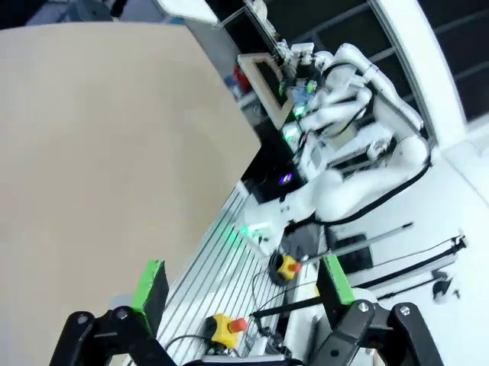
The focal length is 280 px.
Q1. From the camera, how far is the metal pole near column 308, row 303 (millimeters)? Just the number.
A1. 724

